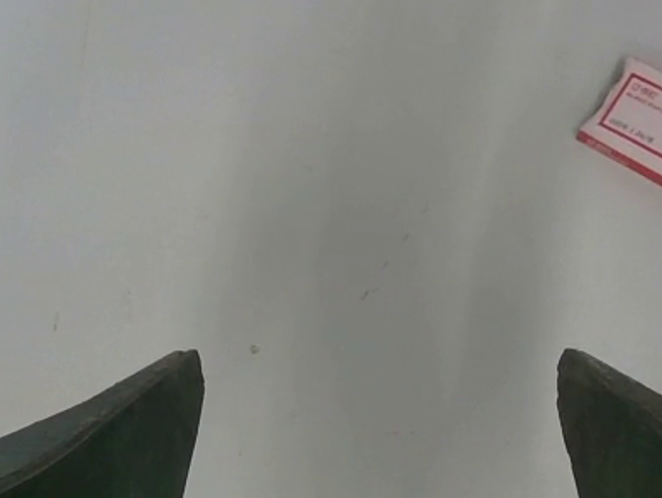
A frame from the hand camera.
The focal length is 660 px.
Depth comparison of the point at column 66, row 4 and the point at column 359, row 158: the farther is the point at column 66, row 4.
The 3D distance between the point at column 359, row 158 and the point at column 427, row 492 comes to 6 inches.
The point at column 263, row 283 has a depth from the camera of 12 inches.
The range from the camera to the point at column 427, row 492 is 11 inches.
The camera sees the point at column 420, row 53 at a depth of 12 inches.
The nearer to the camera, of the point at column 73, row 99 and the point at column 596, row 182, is the point at column 596, row 182.
